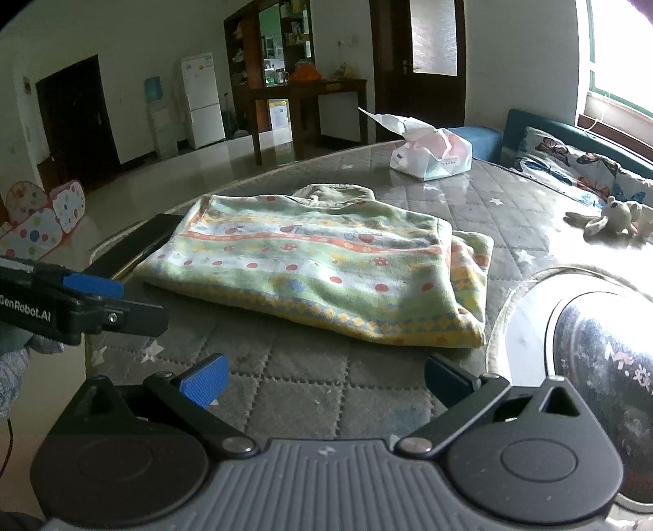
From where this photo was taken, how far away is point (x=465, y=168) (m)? ~0.446 m
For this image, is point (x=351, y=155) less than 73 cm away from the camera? yes
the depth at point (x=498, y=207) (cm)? ~34.8 cm
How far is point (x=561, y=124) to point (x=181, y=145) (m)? ~4.833 m
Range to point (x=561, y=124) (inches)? ~44.1 in
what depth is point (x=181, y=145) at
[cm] ~406.0 cm
